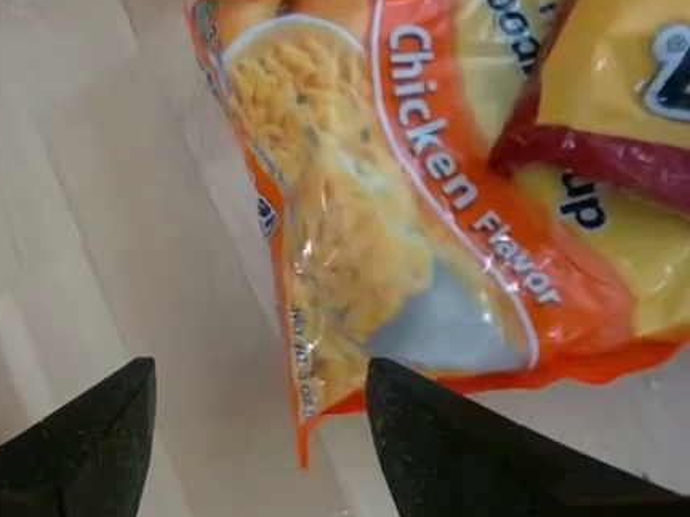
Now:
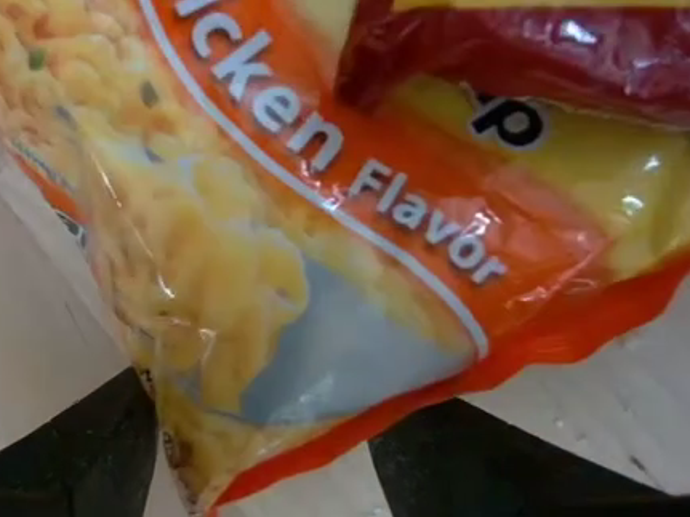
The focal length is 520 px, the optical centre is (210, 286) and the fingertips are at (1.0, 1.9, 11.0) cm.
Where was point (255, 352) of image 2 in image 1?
[389, 306]
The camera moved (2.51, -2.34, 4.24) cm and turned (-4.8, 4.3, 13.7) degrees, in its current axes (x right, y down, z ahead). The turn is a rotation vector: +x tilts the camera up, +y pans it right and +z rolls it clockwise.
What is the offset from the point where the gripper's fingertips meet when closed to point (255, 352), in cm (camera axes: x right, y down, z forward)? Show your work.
Same point in image 1: (389, 306)
Lens distortion: small
With the camera's turn undone = (389, 306) rotated by (4.8, -4.3, -13.7) degrees = (342, 225)
Disparity in y = 225 - 352 = -127 px
Pixels from centre = 225 - 286 = -61 px
Depth = (focal length · move down - pixels from centre · move ahead) / disparity = (520 · (-2.34) - (-61) · 4.24) / (-127) = (-1216.8 - (-258.64)) / (-127) = -958.16 / (-127) = 7.5 cm
Right of the camera = (x - centre x) · depth / focal length = (255 - 210) · 7.5 / 520 = 0.6 cm
Down from the camera = (y - centre y) · depth / focal length = (352 - 286) · 7.5 / 520 = 1.0 cm
From the fingertips = (right, down, depth) - fingertips = (0.6, 1.0, 7.5) - (1.0, 1.9, 11.0) = (-0.4, -0.9, -3.5) cm
If I closed now, would that point be between the fingertips? no
